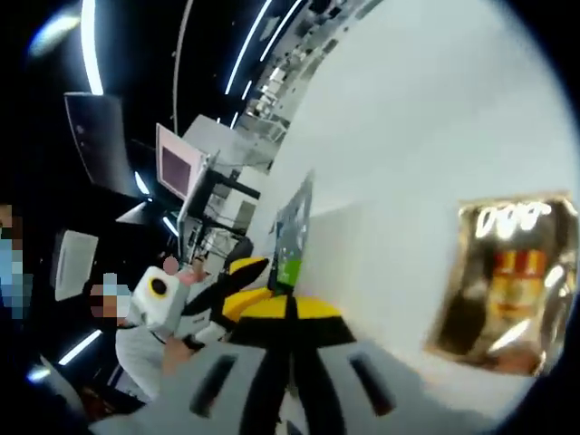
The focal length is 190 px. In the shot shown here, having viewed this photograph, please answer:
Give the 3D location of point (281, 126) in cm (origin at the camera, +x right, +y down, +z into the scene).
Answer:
(-12.9, -149.7, 297.4)

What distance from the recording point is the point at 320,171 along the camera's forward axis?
0.697ft

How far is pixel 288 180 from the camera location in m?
0.312

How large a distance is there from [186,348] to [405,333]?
9.64 inches

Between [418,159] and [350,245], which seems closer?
[418,159]

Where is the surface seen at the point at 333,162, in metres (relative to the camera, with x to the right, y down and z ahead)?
(0.047, -0.055, 0.193)

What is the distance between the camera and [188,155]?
0.557 meters

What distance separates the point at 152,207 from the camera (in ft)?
4.229

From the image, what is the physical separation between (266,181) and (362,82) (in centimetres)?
33.7

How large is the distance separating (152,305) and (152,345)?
543 millimetres

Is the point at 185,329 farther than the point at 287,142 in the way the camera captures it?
No

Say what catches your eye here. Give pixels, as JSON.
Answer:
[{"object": "gold foil sachet", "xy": [511, 281]}, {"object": "sachets", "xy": [294, 231]}]

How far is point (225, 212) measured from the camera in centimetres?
190.9

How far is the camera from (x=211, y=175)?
1.989 feet

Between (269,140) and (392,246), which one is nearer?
(392,246)

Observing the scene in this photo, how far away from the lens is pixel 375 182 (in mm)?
121

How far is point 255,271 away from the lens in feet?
0.646

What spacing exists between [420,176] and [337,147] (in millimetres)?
126
